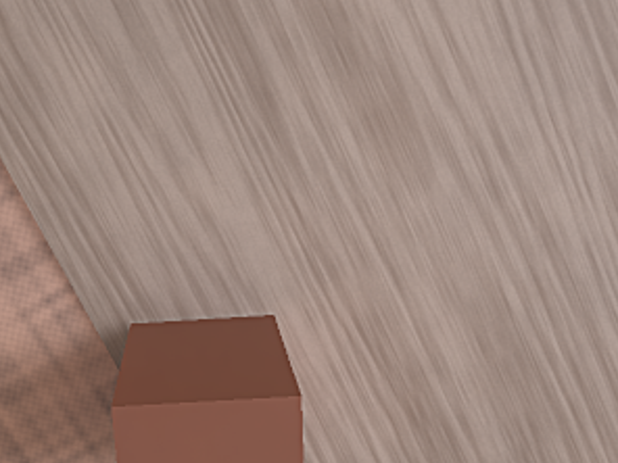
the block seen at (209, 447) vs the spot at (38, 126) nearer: the block seen at (209, 447)
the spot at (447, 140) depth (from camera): 23.3 centimeters
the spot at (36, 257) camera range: 22.4 centimeters
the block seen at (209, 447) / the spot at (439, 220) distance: 9.4 centimeters
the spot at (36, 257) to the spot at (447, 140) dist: 11.3 centimeters
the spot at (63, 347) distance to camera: 22.9 centimeters
